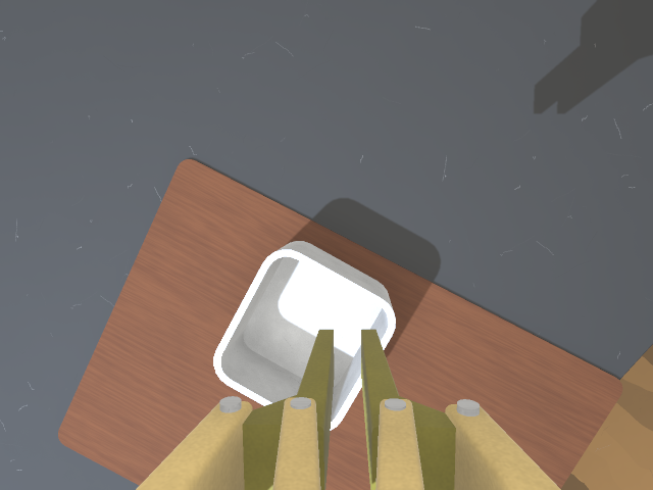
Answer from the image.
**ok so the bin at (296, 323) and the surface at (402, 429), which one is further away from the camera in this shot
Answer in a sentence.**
In this photo, of the bin at (296, 323) and the surface at (402, 429), the more distant one is the bin at (296, 323).

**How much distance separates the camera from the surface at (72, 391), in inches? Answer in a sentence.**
The distance from the camera to the surface at (72, 391) is 16.1 in.

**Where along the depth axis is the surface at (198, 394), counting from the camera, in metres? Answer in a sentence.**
Along the camera's viewing axis, the surface at (198, 394) is 0.396 m out.

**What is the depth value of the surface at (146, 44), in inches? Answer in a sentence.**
Relative to the camera, the surface at (146, 44) sits at a depth of 14.5 in.

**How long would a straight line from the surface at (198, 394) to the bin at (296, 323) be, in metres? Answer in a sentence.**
The direct distance between the surface at (198, 394) and the bin at (296, 323) works out to 0.116 m.

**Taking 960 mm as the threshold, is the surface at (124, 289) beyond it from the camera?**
nope

